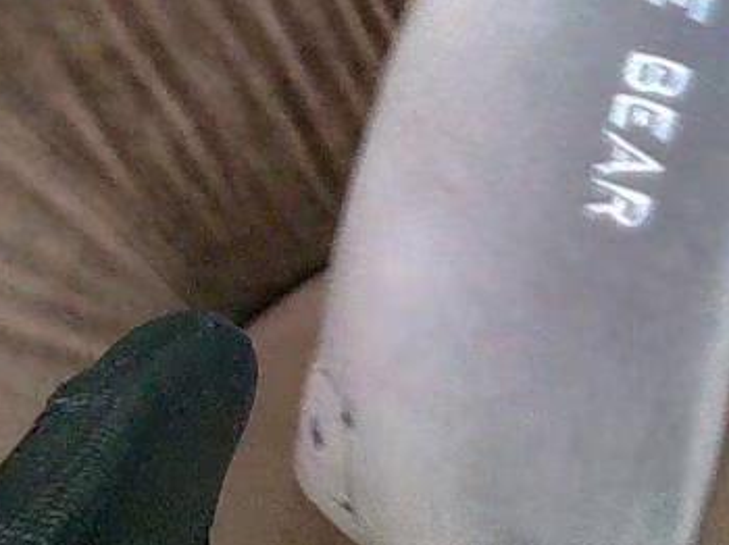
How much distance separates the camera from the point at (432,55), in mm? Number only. 410
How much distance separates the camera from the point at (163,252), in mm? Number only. 648
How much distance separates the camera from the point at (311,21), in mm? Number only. 650
